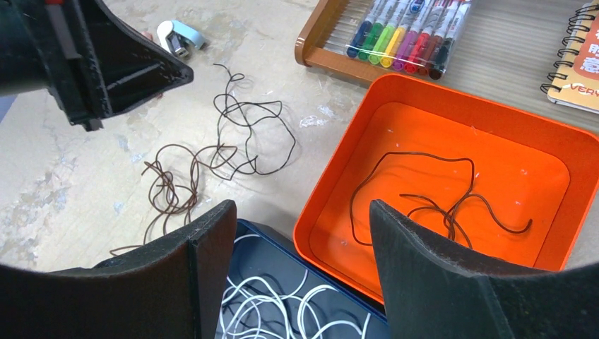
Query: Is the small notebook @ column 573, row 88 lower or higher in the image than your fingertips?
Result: Higher
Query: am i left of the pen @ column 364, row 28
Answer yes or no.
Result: Yes
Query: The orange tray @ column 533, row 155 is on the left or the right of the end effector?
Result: right
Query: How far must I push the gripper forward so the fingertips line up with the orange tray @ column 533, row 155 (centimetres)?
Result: 10.4
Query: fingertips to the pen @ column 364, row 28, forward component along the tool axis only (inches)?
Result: 9.4
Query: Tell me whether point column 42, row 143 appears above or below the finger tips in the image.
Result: Above
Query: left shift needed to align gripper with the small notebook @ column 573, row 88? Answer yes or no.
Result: No
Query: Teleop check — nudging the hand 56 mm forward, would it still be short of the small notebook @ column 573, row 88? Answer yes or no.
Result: Yes
